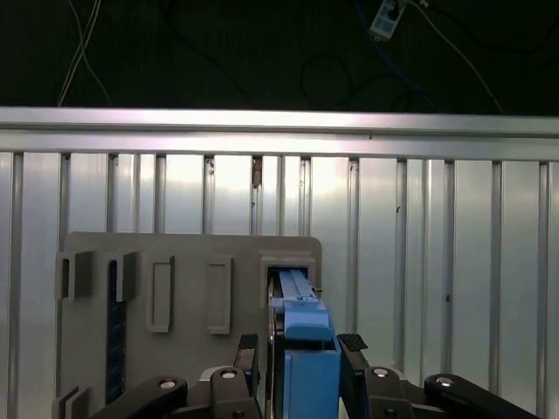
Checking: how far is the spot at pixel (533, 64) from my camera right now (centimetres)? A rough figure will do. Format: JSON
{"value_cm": 110}

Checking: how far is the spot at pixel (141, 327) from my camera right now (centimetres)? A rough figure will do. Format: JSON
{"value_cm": 28}

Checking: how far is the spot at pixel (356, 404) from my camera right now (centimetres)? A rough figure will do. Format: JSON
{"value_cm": 11}

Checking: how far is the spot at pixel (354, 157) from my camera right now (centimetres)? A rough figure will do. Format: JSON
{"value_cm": 29}

